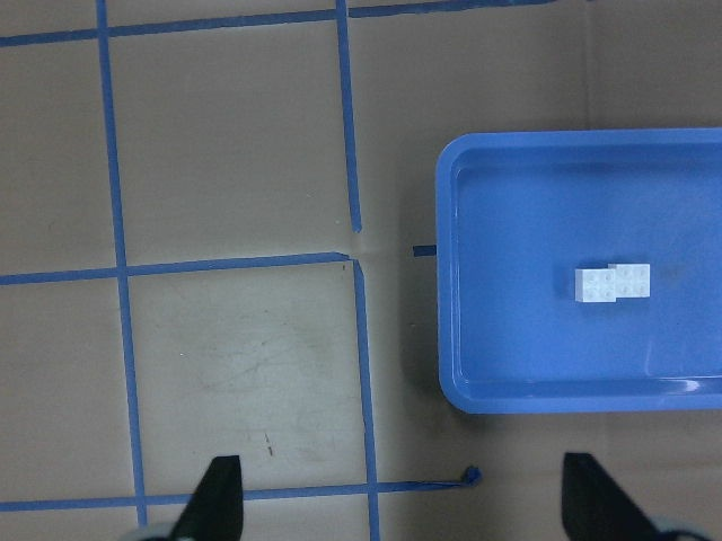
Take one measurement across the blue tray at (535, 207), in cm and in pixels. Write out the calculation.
Physical span ≈ 26.4 cm
Endpoints: (578, 132), (582, 410)
Apparent span = √((582 − 578)² + (410 − 132)²) = 278 px
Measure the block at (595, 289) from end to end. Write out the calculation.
Physical span ≈ 3.0 cm
Endpoints: (595, 269), (595, 301)
Apparent span = 301 − 269 = 32 px
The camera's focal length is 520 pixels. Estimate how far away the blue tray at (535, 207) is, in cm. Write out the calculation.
Depth = focal length × physical span ÷ apparent span = 520 × 26.4 ÷ 278 = 49.4 cm
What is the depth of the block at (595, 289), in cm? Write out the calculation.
Depth = focal length × physical span ÷ apparent span = 520 × 3.0 ÷ 32 = 48.8 cm
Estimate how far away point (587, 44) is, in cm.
51.5
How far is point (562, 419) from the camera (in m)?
0.531
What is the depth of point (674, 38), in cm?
51.3
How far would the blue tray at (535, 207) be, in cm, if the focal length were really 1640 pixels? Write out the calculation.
Depth = focal length × physical span ÷ apparent span = 1640 × 26.4 ÷ 278 = 155.7 cm
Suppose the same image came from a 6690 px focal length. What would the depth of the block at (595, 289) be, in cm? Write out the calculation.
Depth = focal length × physical span ÷ apparent span = 6690 × 3.0 ÷ 32 = 627.2 cm
